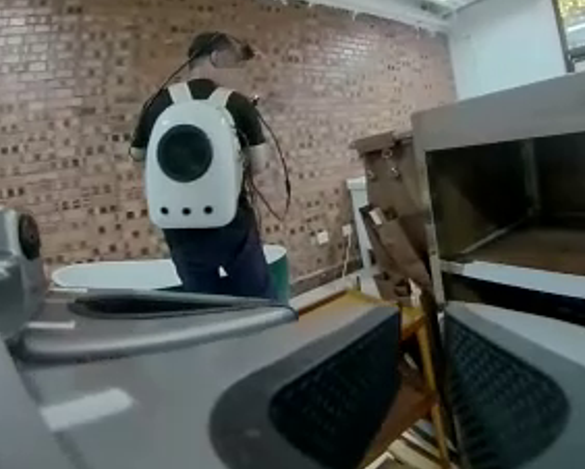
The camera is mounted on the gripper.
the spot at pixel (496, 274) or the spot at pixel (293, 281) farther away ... spot at pixel (293, 281)
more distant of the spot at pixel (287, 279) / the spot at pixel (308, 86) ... spot at pixel (308, 86)
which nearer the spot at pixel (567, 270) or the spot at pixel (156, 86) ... spot at pixel (567, 270)
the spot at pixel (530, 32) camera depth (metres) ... 2.1
